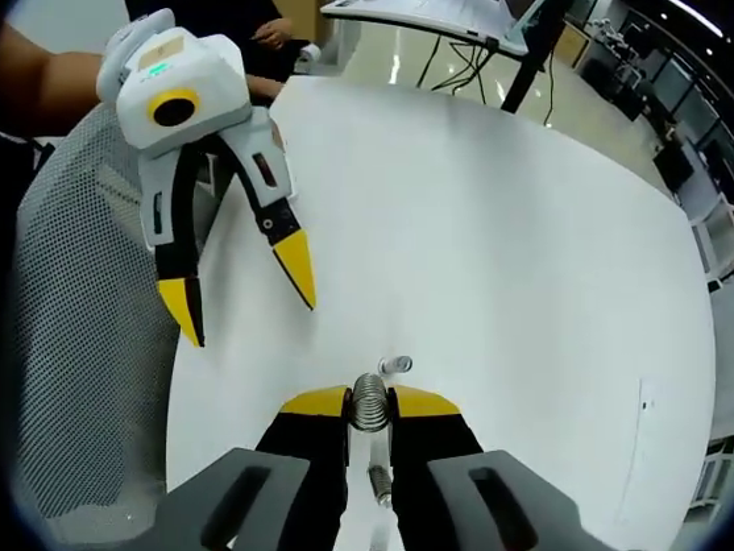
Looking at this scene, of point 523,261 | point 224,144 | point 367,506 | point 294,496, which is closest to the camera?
point 294,496

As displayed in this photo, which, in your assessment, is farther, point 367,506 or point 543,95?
point 543,95

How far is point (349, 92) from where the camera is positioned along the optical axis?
14.10 inches

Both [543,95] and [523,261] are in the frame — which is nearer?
[523,261]

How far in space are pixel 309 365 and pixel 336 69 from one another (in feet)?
7.28

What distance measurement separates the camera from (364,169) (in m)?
0.30

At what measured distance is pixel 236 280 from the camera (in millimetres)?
239

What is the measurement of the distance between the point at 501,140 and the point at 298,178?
0.989 feet

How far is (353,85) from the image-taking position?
0.37 metres

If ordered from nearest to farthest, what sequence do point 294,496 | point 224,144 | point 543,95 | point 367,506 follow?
point 294,496 < point 224,144 < point 367,506 < point 543,95

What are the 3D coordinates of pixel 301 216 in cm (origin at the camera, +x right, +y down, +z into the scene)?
(-6.5, -5.8, 26.9)

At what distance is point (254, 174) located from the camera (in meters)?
0.15

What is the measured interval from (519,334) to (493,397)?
2.68 inches

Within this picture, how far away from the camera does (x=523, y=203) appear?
1.006 feet

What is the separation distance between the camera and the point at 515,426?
0.684ft

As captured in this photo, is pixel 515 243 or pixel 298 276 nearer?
pixel 298 276

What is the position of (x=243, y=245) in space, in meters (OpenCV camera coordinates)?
(-0.120, -0.028, 0.252)

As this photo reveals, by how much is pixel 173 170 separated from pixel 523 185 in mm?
384

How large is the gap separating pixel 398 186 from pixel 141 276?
10.91 inches

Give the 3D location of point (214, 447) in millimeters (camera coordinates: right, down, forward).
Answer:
(-130, 149, 180)

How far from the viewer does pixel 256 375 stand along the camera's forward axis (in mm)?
210

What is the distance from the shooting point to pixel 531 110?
1.74 metres

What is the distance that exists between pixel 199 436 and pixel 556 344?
35.8cm
